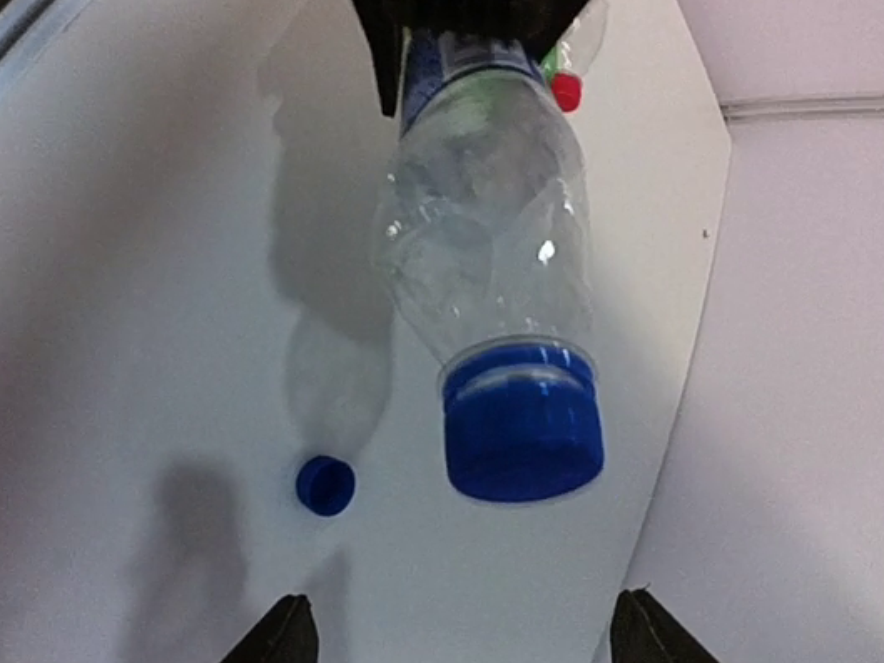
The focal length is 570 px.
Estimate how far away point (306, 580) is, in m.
0.281
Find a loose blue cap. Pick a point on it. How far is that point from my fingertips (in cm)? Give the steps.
Where the fingertips would meet: pixel (464, 625), depth ~ 9.3 cm
Loose blue cap: pixel (321, 485), depth ~ 27.8 cm
Forward = object depth - fingertip depth = 27.8 - 9.3 = 18.5 cm
Right of the fingertips ~ -7.0 cm
Down from the fingertips ~ 2.5 cm
Distance = sqrt(forward**2 + right**2 + down**2) = sqrt(18.5**2 + (-7.0)**2 + 2.5**2) = 19.9 cm
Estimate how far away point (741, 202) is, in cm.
77.5
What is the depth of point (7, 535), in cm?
16.8
